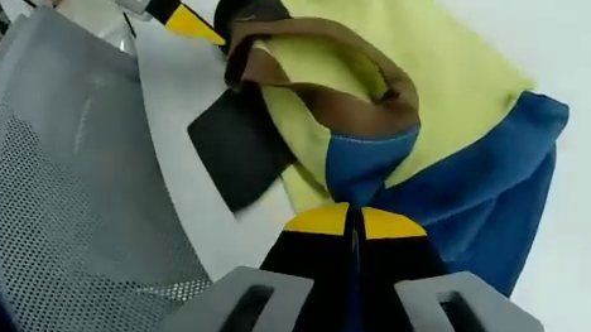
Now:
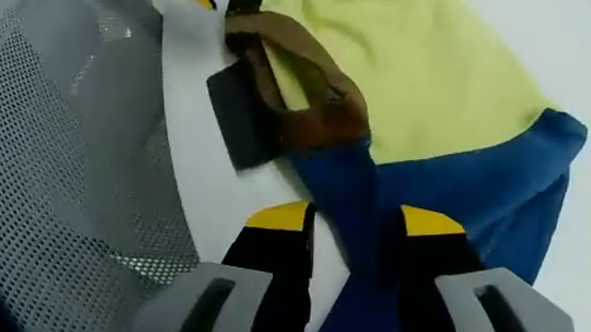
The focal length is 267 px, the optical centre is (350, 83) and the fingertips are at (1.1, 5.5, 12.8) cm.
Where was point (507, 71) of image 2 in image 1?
[478, 57]
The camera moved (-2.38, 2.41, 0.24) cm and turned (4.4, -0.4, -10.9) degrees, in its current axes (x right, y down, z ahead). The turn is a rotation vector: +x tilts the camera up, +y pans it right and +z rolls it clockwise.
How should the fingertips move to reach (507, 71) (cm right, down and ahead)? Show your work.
In image 1: (478, 57)
Lens distortion: large, but it has little effect on this depth
With the camera's turn undone = (478, 57) rotated by (-4.4, 0.4, 10.9) degrees = (481, 102)
Parallax in y = 102 - 71 = 31 px
Pixels from centre = 102 - 83 = 19 px
Depth = (focal length * move down - pixels from centre * move ahead) / parallax = (267 * 2.41 - 19 * 0.24) / 31 = (643.47 - 4.56) / 31 = 638.91 / 31 = 20.6 cm
Right of the camera ~ 13.7 cm
Down from the camera ~ -1.1 cm
From the fingertips = (right, down, depth) - fingertips = (13.7, -1.1, 20.6) - (1.1, 5.5, 12.8) = (12.6, -6.6, 7.8) cm
Between the fingers? no
